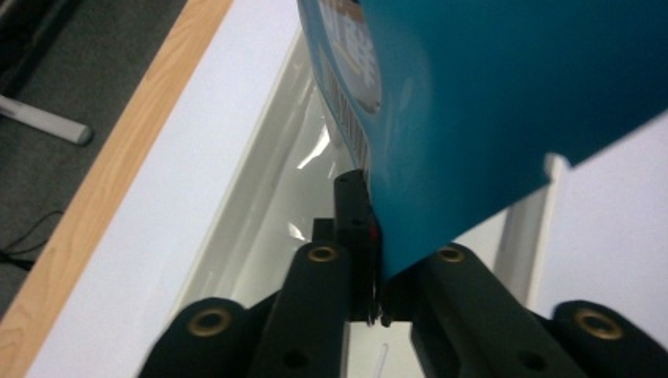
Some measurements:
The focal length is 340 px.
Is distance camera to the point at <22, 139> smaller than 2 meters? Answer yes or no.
Yes.
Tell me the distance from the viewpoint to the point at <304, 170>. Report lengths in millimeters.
The point at <304, 170> sits about 277 millimeters away.
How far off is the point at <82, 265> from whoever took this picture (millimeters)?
Roughly 319 millimeters.
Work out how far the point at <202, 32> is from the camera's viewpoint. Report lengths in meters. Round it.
About 0.39 meters.
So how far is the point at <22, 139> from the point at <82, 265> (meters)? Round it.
That's roughly 1.37 meters.
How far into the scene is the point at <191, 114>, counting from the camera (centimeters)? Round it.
Its depth is about 33 centimeters.
